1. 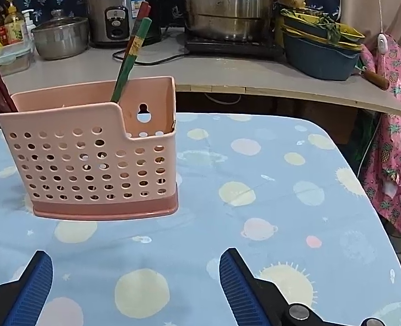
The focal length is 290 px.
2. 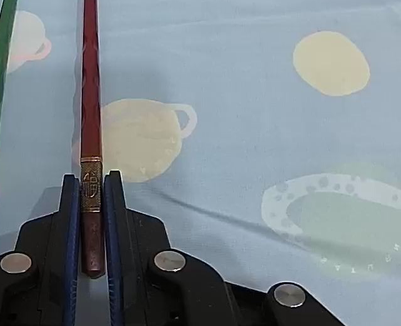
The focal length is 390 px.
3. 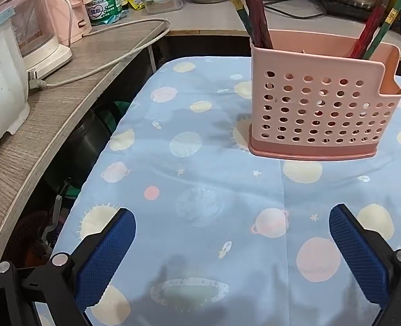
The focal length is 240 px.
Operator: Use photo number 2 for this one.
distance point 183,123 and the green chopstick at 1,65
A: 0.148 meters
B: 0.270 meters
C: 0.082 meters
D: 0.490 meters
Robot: C
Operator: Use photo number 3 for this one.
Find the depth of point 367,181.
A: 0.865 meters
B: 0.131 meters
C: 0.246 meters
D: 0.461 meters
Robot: C
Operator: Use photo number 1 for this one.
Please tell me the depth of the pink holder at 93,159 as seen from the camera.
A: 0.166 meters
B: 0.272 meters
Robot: B
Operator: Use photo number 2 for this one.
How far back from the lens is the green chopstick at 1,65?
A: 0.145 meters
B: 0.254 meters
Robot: A
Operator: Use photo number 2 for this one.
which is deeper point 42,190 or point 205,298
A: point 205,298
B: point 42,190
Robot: B
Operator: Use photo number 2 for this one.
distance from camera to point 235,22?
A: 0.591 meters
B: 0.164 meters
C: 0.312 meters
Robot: B
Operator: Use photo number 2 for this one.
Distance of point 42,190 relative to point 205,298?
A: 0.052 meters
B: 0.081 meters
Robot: B
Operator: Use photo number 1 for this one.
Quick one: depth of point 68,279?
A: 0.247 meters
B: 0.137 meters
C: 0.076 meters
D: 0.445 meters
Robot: A
